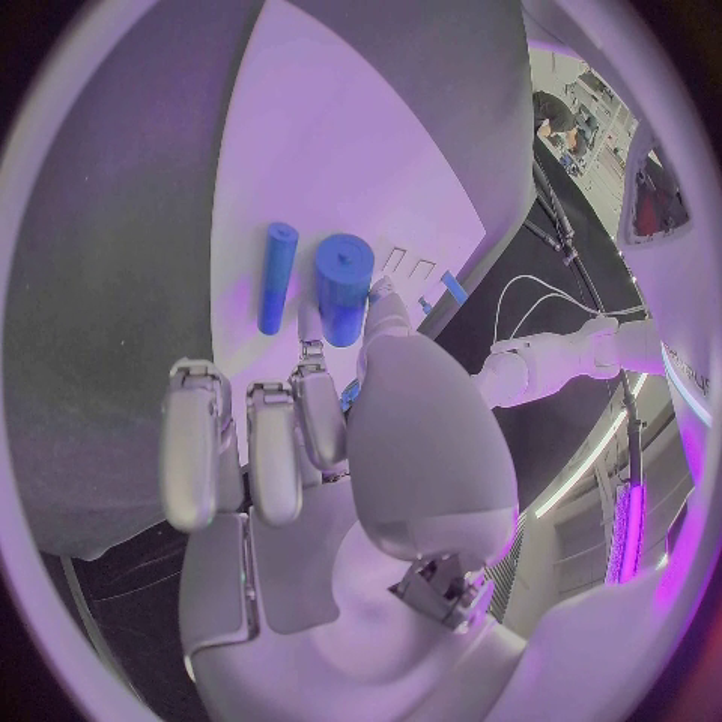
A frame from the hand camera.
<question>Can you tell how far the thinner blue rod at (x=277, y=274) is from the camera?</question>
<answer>85 mm</answer>
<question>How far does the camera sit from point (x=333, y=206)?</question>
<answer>94 mm</answer>
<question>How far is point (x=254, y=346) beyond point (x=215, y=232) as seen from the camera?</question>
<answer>65 mm</answer>
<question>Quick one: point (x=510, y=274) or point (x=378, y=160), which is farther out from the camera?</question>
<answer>point (x=510, y=274)</answer>
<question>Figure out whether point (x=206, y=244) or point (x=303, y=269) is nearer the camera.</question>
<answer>point (x=206, y=244)</answer>
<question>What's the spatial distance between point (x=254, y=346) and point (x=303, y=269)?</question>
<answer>55 mm</answer>
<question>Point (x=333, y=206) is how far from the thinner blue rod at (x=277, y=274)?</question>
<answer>42 mm</answer>
